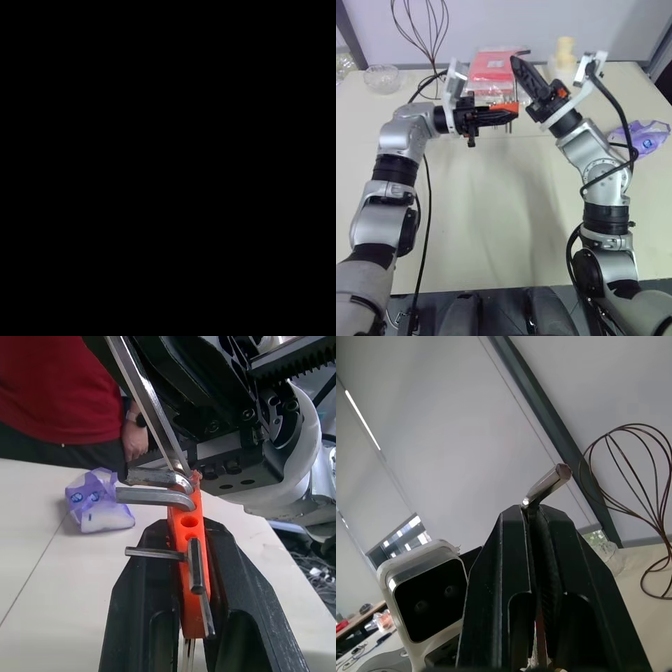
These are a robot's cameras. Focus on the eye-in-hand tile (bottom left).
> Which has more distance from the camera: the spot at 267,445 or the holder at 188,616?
The spot at 267,445, I'd say.
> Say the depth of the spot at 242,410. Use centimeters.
It's 10.4cm away.
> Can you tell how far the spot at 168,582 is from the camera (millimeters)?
About 63mm.
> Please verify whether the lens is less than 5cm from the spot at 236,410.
No.
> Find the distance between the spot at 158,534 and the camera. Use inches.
Maybe 3.2in.
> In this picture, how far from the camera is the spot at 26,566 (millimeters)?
340mm, roughly.
